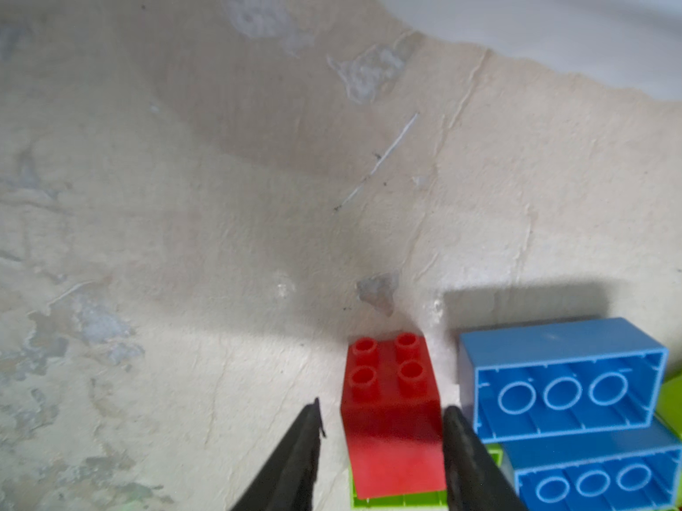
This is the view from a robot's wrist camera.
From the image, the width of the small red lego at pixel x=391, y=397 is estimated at 30 millimetres.
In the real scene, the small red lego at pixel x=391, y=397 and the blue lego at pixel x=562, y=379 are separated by 58 millimetres, point to point.
